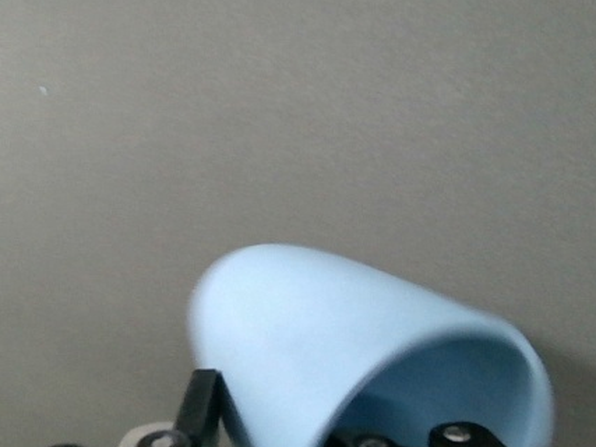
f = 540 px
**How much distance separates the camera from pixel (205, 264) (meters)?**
Around 0.262 m

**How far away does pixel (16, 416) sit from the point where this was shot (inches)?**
Around 13.2 in

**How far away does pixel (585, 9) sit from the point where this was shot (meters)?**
Around 0.183 m

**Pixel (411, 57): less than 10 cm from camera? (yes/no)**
No

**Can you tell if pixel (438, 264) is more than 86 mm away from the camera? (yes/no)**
Yes

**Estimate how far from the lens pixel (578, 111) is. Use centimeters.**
Around 18.3 cm

